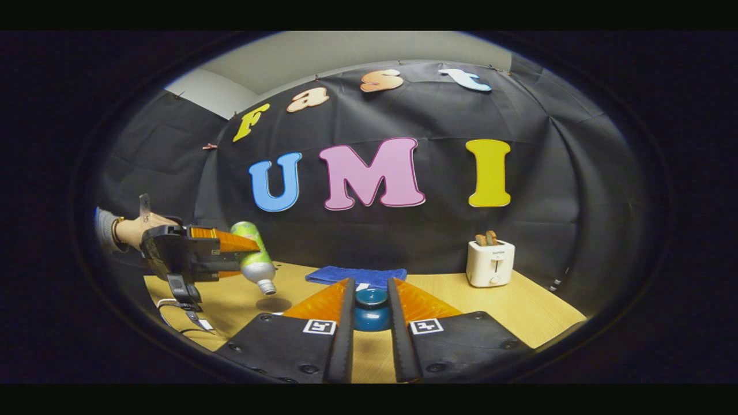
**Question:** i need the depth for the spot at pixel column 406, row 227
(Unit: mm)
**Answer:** 563 mm

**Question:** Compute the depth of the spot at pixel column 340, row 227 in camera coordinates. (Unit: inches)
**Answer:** 24.8 in

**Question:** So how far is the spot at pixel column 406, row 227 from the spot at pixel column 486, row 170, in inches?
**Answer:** 13.8 in

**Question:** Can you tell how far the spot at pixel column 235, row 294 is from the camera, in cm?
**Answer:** 38.5 cm

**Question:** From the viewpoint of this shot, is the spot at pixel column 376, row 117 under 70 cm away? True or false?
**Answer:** True

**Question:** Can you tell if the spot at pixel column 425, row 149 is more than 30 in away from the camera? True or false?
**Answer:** False

